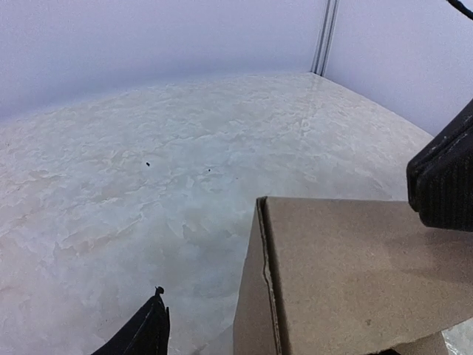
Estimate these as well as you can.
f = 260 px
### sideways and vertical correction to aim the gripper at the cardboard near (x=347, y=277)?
Right 30 mm, up 33 mm.

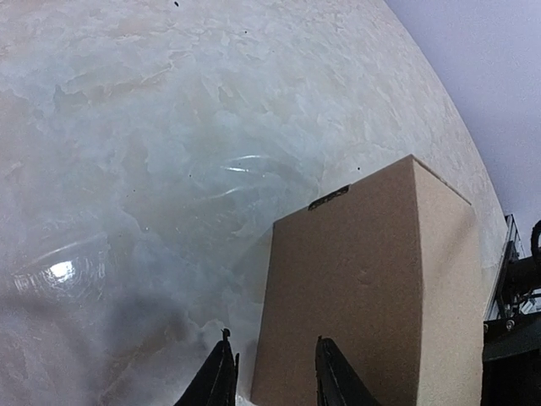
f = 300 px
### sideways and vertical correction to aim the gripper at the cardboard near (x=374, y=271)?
Right 37 mm, up 19 mm.

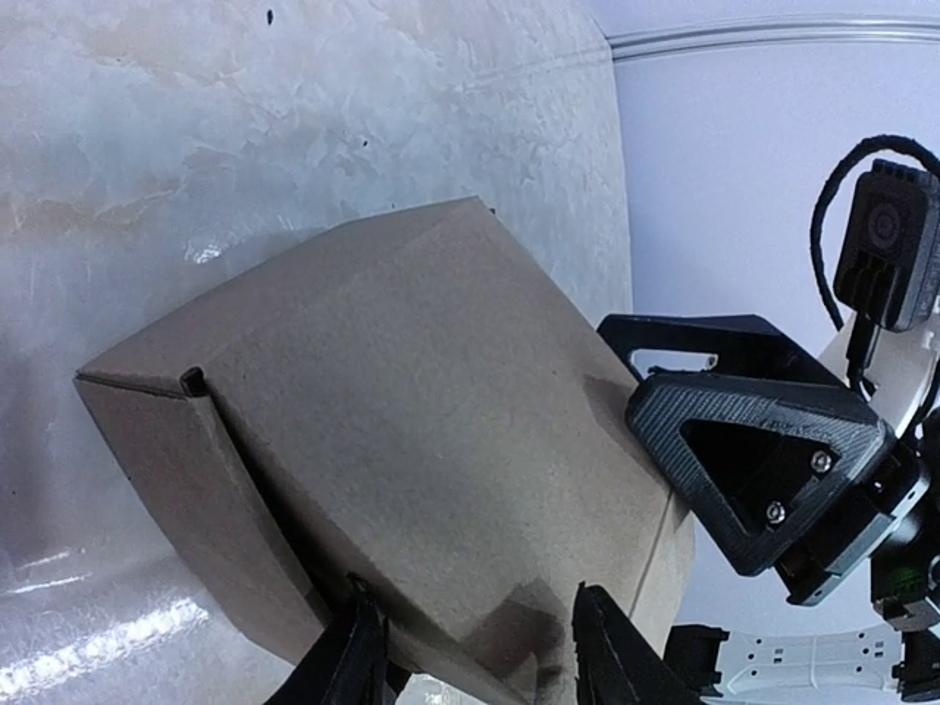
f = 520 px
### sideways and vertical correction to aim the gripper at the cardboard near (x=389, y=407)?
Left 16 mm, up 37 mm.

